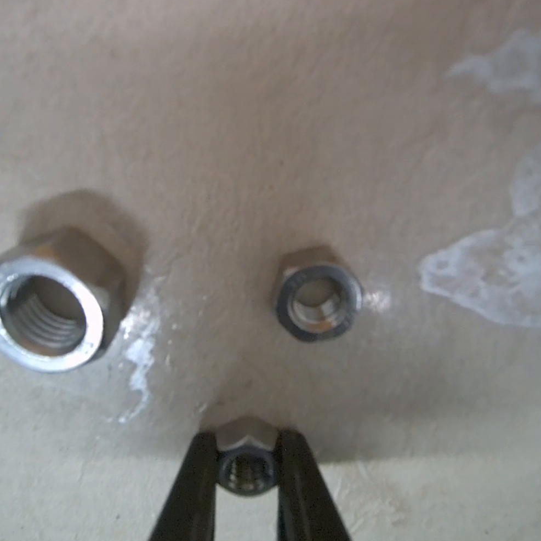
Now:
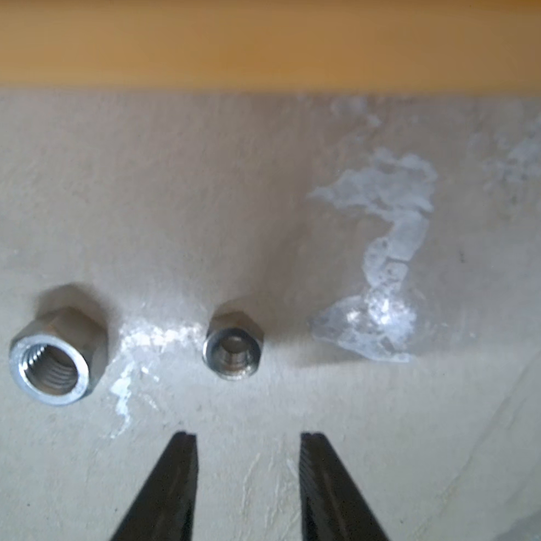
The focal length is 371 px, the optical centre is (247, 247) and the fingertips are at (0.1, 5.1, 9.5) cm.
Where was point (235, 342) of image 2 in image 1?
[314, 291]
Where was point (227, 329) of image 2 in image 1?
[305, 270]
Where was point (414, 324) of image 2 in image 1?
out of view
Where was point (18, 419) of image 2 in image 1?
out of view
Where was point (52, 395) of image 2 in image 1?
[42, 356]
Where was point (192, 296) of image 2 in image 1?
[259, 219]
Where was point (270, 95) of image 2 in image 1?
out of view
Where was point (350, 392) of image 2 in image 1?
[456, 367]
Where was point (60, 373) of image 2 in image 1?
[54, 326]
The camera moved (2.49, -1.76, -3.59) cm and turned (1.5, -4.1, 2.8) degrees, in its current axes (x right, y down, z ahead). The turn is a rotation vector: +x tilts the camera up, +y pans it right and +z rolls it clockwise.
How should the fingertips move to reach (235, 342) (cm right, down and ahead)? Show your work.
Same point in image 1: (314, 291)
Lens distortion: small
With the camera's turn undone = (314, 291) rotated by (-1.5, 4.1, -2.8) degrees = (344, 298)
Shift in x = 344 − 235 = 109 px
Pixels from centre = 344 − 247 = 97 px
Depth = (focal length × move right − pixels from centre × move ahead) / shift = (371 × 2.49 − 97 × (-3.59)) / 109 = (923.79 − (-348.23)) / 109 = 1272.02 / 109 = 11.7 cm
Right of the camera ≈ -0.4 cm
Down from the camera ≈ 2.8 cm
Offset = (right, down, depth) − fingertips = (-0.4, 2.8, 11.7) − (0.1, 5.1, 9.5) = (-0.5, -2.3, 2.2) cm
Between the fingers? no
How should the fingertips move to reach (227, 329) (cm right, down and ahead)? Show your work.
Same point in image 1: (305, 270)
Lens distortion: small
With the camera's turn undone = (305, 270) rotated by (-1.5, 4.1, -2.8) degrees = (334, 277)
Shift in x = 334 − 227 = 107 px
Pixels from centre = 334 − 247 = 87 px
Depth = (focal length × move right − pixels from centre × move ahead) / shift = (371 × 2.49 − 87 × (-3.59)) / 107 = (923.79 − (-312.33)) / 107 = 1236.12 / 107 = 11.6 cm
Right of the camera ≈ -0.6 cm
Down from the camera ≈ 2.4 cm
Offset = (right, down, depth) − fingertips = (-0.6, 2.4, 11.6) − (0.1, 5.1, 9.5) = (-0.7, -2.7, 2.1) cm
Between the fingers? no
